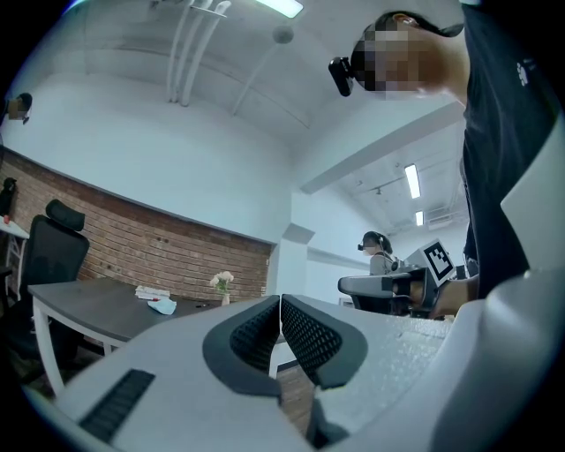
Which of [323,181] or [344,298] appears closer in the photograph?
[323,181]

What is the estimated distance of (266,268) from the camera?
149.2 centimetres

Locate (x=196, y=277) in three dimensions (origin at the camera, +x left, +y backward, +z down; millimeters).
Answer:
(775, -1038, 462)

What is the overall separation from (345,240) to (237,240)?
1984mm

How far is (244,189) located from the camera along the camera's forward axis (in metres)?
1.40

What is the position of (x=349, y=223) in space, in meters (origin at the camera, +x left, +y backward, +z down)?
(-1.424, -2.677, -0.056)

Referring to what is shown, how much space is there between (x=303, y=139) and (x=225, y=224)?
5.915 ft

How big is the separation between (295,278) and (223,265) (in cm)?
77.9

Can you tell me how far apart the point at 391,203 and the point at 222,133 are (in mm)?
4325

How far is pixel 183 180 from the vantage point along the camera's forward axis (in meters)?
1.03

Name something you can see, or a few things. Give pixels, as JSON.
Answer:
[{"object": "pouch", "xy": [162, 305]}]

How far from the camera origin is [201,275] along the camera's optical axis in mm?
1071

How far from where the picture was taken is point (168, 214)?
953 millimetres

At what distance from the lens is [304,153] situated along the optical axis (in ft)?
5.94

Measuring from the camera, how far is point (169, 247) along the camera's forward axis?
3.151 feet

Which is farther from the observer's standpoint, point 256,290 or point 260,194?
point 260,194

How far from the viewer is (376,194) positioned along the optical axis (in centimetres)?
297.6

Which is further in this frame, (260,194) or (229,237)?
(260,194)
